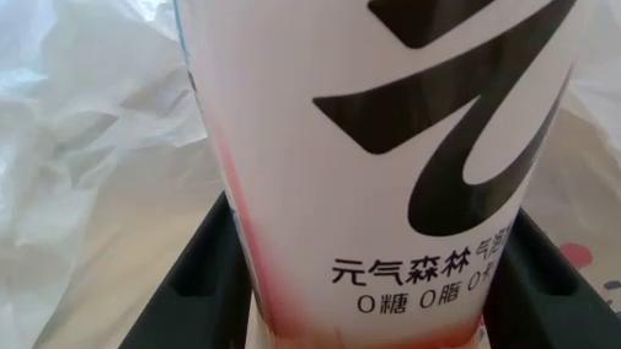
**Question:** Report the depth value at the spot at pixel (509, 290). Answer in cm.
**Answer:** 8.1 centimetres.

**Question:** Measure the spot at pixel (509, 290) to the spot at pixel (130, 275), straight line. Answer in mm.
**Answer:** 150 millimetres.

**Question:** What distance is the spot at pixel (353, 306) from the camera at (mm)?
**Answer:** 72 millimetres.

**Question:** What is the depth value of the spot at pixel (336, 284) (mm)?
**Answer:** 69 millimetres.

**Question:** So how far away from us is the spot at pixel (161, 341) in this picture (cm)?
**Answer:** 6.9 centimetres.

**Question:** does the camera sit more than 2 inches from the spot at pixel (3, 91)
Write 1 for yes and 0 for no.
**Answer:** 1

